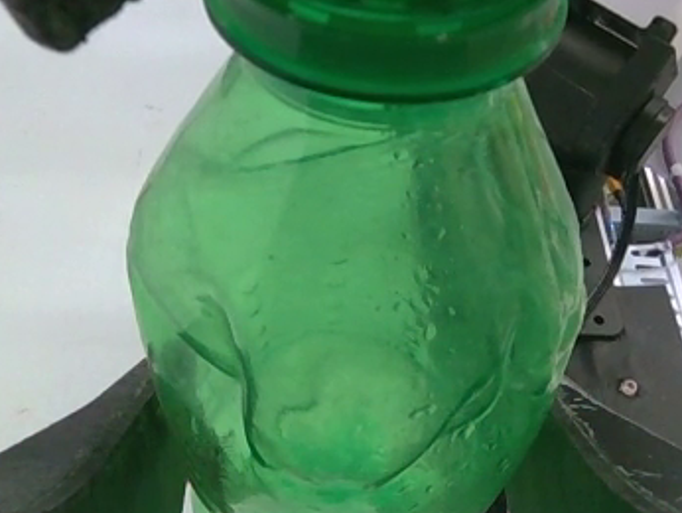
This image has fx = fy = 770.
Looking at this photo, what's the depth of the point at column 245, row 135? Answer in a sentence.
The point at column 245, row 135 lies at roughly 0.080 m from the camera.
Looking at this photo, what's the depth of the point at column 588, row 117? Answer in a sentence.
The point at column 588, row 117 lies at roughly 0.369 m from the camera.
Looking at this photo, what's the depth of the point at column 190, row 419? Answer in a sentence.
The point at column 190, row 419 lies at roughly 0.100 m from the camera.
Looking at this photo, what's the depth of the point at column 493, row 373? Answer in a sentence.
The point at column 493, row 373 lies at roughly 0.091 m from the camera.
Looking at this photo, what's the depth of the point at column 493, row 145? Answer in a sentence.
The point at column 493, row 145 lies at roughly 0.081 m from the camera.
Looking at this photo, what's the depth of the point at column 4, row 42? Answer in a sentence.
The point at column 4, row 42 lies at roughly 0.538 m from the camera.
